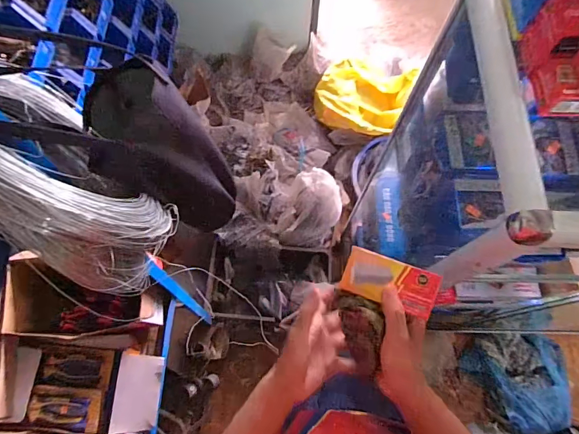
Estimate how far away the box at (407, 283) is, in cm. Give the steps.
Endpoints: (345, 267), (436, 299)
Physical span: about 11.6 cm
Apparent span = sqrt((436 - 345)^2 + (299 - 267)^2) = 96 px
Focal length: about 380 px
Depth = focal length * physical span / apparent span = 380 * 11.6 / 96 = 45.9 cm
